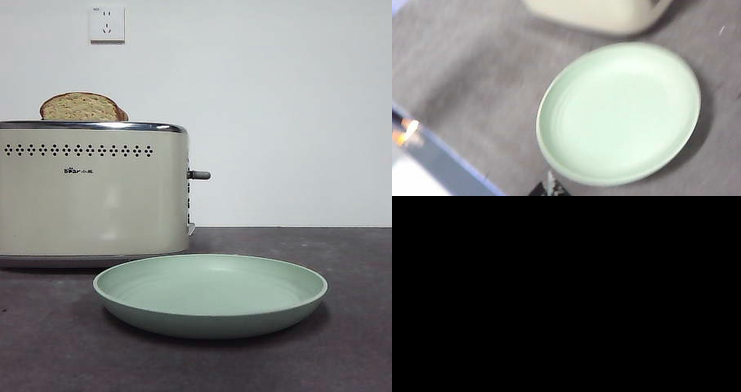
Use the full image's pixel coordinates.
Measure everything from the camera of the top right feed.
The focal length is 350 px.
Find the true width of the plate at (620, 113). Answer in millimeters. Roughly 200 mm.
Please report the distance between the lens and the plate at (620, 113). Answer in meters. Roughly 0.433 m.
